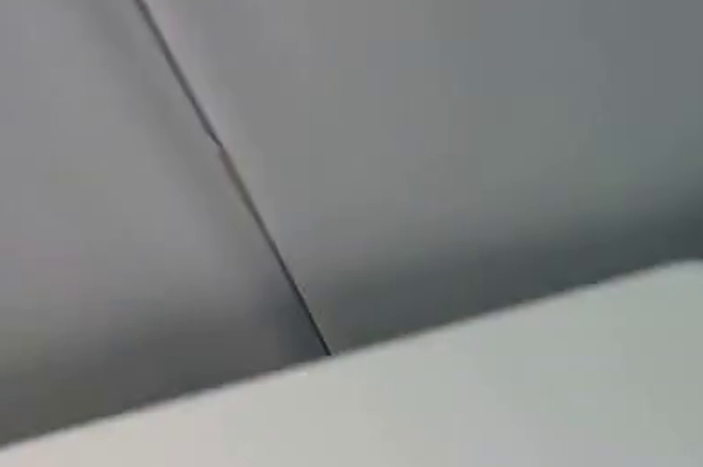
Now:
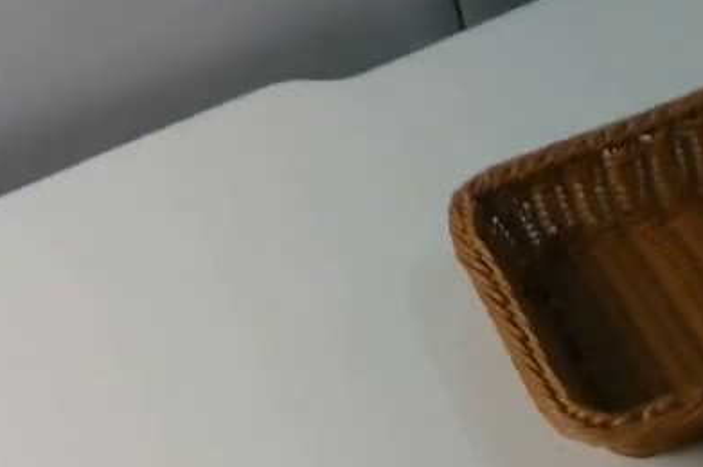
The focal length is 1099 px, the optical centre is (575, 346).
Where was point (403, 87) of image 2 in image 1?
out of view
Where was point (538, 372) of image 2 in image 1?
out of view
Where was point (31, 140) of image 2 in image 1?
[431, 282]
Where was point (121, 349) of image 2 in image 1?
out of view
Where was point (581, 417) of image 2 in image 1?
out of view
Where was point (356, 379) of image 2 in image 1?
out of view
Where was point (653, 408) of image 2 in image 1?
out of view
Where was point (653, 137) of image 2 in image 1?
out of view
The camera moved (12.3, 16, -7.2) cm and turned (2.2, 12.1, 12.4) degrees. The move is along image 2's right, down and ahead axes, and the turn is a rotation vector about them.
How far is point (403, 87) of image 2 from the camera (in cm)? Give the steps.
Same point in image 1: out of view, so can't triangulate
Depth ~ 75.8 cm
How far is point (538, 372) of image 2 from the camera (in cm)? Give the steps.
Same point in image 1: out of view, so can't triangulate
Depth ~ 50.9 cm
